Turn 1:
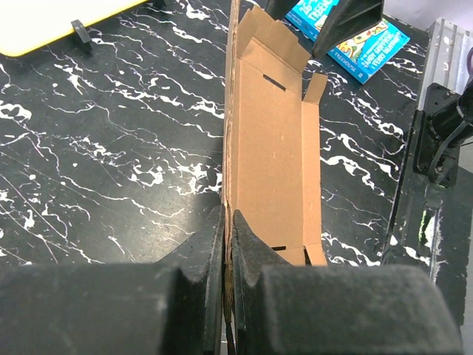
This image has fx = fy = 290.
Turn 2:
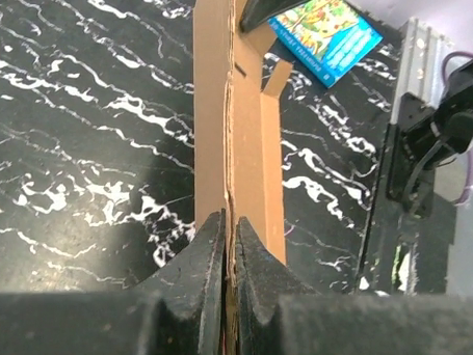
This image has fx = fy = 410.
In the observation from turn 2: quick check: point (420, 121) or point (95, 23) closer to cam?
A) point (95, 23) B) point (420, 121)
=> A
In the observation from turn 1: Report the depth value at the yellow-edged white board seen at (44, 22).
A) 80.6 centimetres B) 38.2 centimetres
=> B
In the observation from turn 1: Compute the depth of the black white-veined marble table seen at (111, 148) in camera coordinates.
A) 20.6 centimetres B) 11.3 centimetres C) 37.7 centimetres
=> C
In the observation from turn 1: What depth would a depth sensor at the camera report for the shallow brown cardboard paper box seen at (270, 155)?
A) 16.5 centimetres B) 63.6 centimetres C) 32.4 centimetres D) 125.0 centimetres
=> C
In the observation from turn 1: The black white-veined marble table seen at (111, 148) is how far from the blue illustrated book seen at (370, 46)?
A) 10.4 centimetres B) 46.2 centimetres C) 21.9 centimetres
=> B
